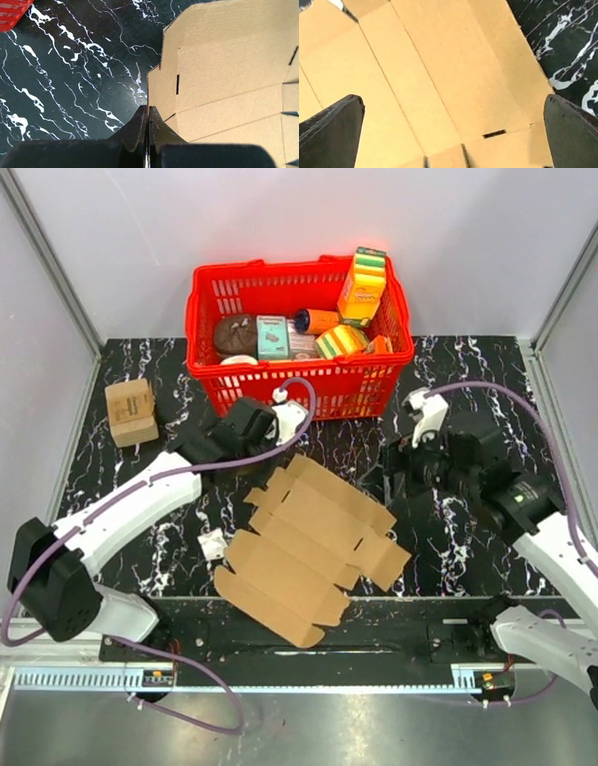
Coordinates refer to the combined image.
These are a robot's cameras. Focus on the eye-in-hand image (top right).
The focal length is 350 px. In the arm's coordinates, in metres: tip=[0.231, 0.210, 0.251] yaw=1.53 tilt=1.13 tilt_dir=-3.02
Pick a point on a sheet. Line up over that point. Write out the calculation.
Sheet: pixel (438, 47)
Where the gripper would land: (530, 124)
Error right in the picture ~ -0.085 m
Error up in the picture ~ 0.080 m
Picture right, in the arm's axes = (cos(yaw), sin(yaw)) = (cos(1.53), sin(1.53)) = (0.041, 0.999)
Picture up, in the arm's axes = (-sin(yaw), cos(yaw)) = (-0.999, 0.041)
Move = error right * picture right + error up * picture up = -0.085 * (0.041, 0.999) + 0.080 * (-0.999, 0.041) = (-0.083, -0.082) m
New position = tip + move = (0.231, 0.210) + (-0.083, -0.082) = (0.148, 0.128) m
Distance to move = sqrt((-0.083)**2 + (-0.082)**2) = 0.117 m
Lined up to begin with (within 0.02 m)? 0.117 >= 0.02, so no
